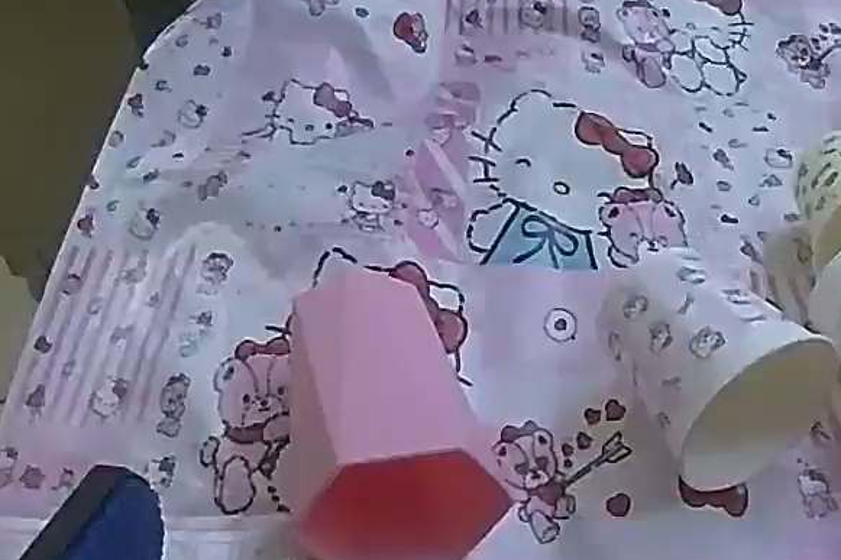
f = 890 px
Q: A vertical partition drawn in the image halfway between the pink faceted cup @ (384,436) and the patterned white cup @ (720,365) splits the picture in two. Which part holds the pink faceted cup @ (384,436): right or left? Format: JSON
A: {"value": "left"}
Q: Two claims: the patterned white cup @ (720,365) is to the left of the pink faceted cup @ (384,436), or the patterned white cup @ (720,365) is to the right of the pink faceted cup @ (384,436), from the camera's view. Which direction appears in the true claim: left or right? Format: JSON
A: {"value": "right"}
